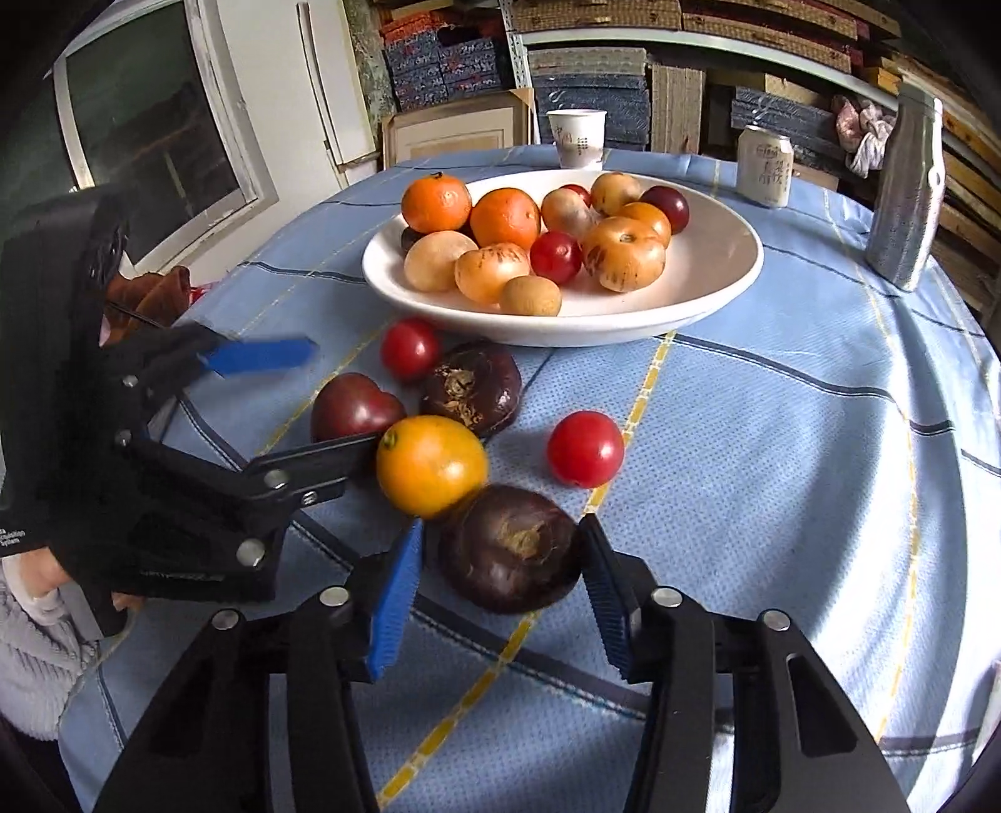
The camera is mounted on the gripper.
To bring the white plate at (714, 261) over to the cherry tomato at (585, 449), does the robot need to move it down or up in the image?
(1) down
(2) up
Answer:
1
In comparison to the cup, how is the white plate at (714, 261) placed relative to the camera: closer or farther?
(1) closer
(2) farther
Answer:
1
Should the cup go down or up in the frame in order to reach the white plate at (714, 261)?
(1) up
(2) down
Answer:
2
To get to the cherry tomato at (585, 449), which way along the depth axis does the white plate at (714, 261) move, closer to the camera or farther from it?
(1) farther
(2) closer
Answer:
2
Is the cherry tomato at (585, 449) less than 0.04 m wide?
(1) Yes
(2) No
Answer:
1
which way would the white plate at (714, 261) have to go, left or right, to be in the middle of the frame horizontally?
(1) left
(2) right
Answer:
1
